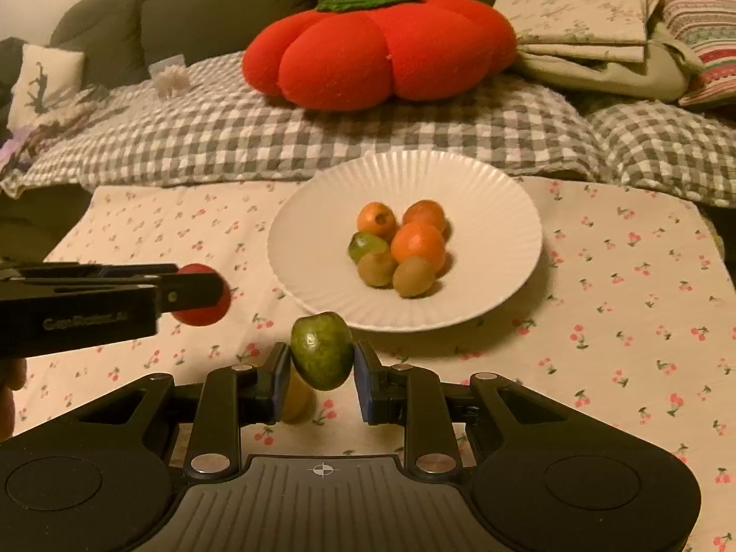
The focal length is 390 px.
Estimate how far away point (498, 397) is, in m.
0.08
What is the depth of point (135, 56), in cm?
98.2
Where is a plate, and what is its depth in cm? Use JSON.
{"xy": [503, 211], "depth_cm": 28.5}
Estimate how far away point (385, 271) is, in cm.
26.9
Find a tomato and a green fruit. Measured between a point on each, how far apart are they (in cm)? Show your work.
Tomato: at (198, 311), depth: about 19.0 cm
Green fruit: at (322, 356), depth: about 13.0 cm
Difference in the image plane: about 6.5 cm
Depth difference = 19.0 - 13.0 = 6.0 cm
Straight-line distance = sqrt(difference in the image plane^2 + depth difference^2) = sqrt(6.5^2 + 6.0^2) = 8.8 cm
